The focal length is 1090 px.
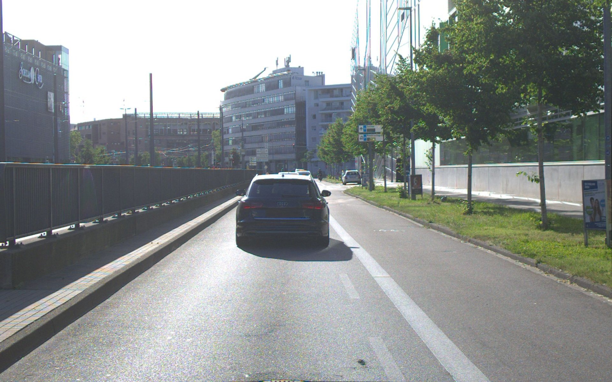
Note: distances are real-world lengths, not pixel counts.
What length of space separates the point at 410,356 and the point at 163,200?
18246 mm

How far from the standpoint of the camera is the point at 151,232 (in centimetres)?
2288

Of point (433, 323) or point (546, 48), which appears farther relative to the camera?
point (546, 48)

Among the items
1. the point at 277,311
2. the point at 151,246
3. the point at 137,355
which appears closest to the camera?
the point at 137,355

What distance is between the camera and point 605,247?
1874 centimetres

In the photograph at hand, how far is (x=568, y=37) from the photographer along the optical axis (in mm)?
23064

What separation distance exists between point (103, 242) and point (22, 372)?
949 centimetres

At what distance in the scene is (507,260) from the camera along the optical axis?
17.9 meters

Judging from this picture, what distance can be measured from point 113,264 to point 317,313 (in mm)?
4995

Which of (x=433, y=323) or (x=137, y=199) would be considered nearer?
(x=433, y=323)

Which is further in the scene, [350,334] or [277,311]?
[277,311]

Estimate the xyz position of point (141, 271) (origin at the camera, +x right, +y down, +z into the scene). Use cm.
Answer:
(-229, 118, 1542)

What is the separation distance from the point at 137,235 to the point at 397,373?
13.8m

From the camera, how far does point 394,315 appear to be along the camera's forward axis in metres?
11.5

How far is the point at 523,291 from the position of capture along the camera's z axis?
1370 centimetres

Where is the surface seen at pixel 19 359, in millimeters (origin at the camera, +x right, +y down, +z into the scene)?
(-2236, 1350, 8586)

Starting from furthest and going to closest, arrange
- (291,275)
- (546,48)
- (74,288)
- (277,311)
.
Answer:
(546,48)
(291,275)
(74,288)
(277,311)

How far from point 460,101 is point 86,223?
17909 millimetres

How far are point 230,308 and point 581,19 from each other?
1458 cm

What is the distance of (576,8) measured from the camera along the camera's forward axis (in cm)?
2329

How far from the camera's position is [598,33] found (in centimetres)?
2316

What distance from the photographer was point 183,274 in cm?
1544

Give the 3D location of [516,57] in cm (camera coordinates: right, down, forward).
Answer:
(453, -276, 2330)
